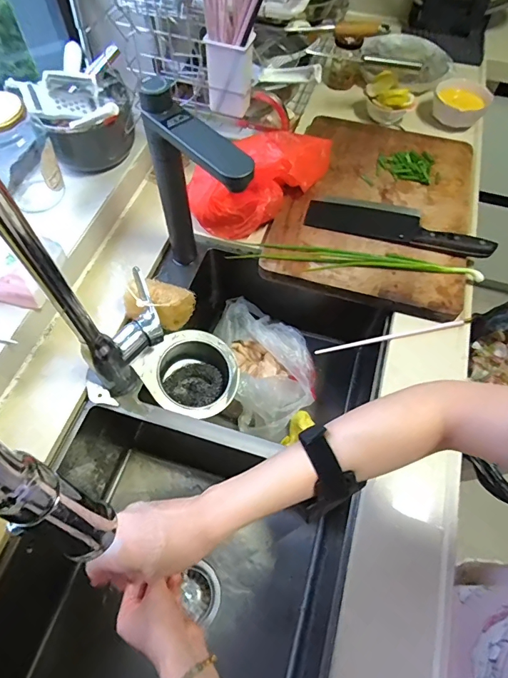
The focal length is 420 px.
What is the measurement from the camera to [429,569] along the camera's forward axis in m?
0.465

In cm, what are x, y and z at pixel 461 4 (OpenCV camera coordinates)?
(49.4, -79.3, 98.8)

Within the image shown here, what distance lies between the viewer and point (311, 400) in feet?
2.383

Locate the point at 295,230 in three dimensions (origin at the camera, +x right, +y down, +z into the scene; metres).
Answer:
(0.069, -0.180, 0.689)

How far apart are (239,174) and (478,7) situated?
3.158ft

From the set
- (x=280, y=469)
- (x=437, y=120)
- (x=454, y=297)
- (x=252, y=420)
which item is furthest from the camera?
(x=437, y=120)

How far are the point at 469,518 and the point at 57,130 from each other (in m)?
1.327

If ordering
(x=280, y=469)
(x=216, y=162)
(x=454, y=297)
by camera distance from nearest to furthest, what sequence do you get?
(x=280, y=469), (x=216, y=162), (x=454, y=297)

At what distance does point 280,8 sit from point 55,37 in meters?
0.432

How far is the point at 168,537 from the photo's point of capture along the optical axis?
0.341 meters

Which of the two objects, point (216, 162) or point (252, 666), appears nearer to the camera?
point (216, 162)

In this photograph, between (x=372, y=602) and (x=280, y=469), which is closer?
(x=280, y=469)

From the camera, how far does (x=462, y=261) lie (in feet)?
2.143

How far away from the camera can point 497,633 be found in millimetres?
304

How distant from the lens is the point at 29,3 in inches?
28.45

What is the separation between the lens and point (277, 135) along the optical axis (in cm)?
70.3

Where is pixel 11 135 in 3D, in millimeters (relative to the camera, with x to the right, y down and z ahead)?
(-340, -285, 582)

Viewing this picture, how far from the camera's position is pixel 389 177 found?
752 mm

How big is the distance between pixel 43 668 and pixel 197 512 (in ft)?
1.537

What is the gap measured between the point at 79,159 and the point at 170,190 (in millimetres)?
227

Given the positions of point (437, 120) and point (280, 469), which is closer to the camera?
point (280, 469)

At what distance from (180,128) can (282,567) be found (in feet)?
2.122

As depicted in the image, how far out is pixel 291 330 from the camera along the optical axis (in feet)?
2.625
